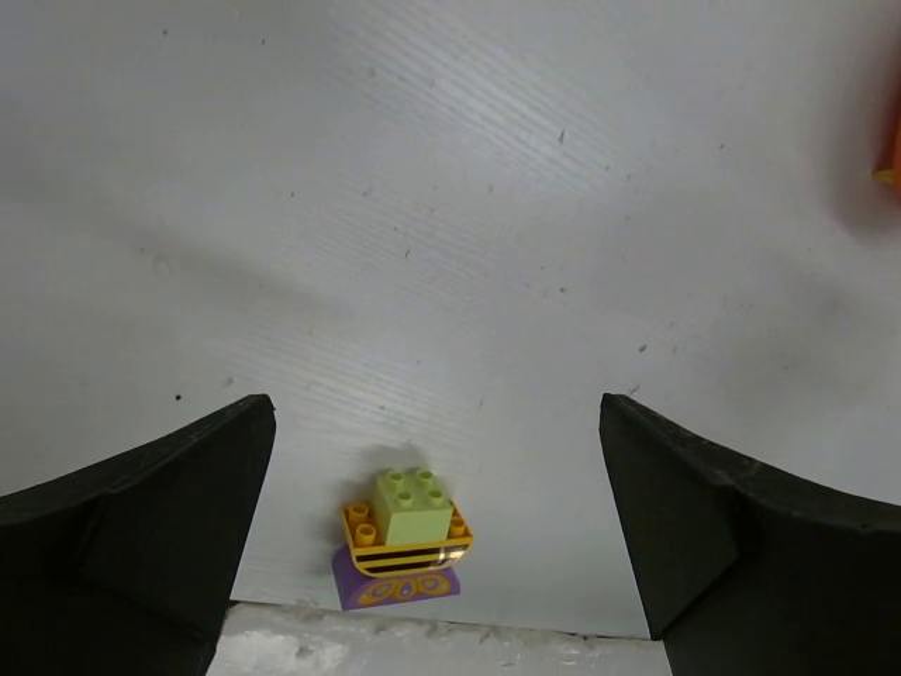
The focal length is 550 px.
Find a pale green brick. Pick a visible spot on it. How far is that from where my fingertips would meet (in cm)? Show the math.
Where the fingertips would meet: pixel (432, 406), depth ≈ 14.9 cm
Pale green brick: pixel (411, 506), depth ≈ 26.3 cm
Ahead = object depth - fingertip depth = 26.3 - 14.9 = 11.4 cm
Right of the fingertips ≈ -1.5 cm
Down from the fingertips ≈ 6.0 cm
Straight-line distance = √(ahead² + right² + down²) = √(11.4² + (-1.5)² + 6.0²) = 13.0 cm
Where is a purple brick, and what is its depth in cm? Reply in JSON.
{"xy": [361, 590], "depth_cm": 26.7}
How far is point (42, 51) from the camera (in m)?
0.174
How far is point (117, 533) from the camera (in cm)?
8.5
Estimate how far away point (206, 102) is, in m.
0.195
